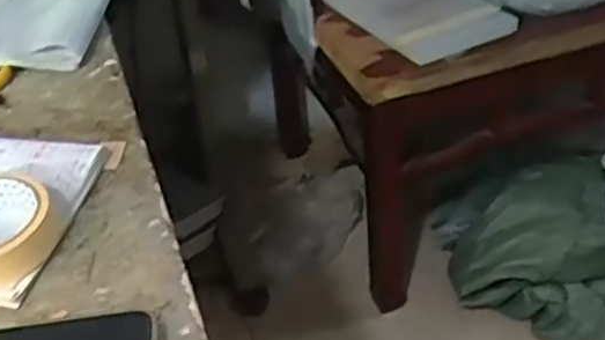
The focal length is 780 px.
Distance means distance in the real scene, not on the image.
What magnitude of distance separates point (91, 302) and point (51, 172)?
0.442 feet

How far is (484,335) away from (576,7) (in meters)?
0.549

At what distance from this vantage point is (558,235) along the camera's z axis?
4.309 ft

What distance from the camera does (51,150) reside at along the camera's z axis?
0.591 m

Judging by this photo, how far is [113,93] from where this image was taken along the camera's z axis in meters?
0.680

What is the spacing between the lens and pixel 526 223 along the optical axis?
132.7cm

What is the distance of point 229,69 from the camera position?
1639mm

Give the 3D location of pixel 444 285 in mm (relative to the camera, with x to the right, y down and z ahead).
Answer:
(253, 205, 1398)

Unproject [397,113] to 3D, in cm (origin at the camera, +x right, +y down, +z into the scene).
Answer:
(13.6, -8.1, 112.6)

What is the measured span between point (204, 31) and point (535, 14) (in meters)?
0.594

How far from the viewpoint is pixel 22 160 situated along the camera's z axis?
1.917 ft

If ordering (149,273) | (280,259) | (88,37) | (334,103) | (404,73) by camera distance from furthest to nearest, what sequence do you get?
1. (280,259)
2. (334,103)
3. (404,73)
4. (88,37)
5. (149,273)

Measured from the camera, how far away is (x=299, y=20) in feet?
4.199

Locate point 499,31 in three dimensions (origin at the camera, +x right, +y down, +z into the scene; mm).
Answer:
(288, -203, 1155)

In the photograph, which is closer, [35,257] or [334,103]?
[35,257]

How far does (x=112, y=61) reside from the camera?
719 mm

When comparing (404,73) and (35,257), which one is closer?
(35,257)

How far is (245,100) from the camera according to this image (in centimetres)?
171.3

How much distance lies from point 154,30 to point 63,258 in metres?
0.989

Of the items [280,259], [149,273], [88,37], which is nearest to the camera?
[149,273]

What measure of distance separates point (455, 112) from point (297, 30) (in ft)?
0.985

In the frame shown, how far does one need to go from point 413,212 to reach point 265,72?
1.511 ft

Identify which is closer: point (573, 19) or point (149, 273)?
point (149, 273)
